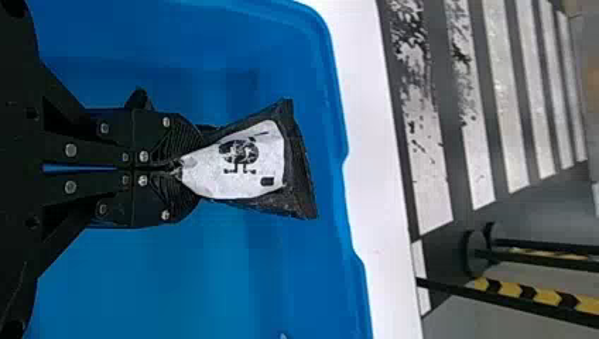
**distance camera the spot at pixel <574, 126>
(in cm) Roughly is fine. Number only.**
448

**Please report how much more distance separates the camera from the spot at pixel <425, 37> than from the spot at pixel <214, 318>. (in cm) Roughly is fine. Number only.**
175

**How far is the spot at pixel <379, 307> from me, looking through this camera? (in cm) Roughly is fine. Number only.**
37

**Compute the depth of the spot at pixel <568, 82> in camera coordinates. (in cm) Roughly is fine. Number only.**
445

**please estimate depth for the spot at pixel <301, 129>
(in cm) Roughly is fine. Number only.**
26

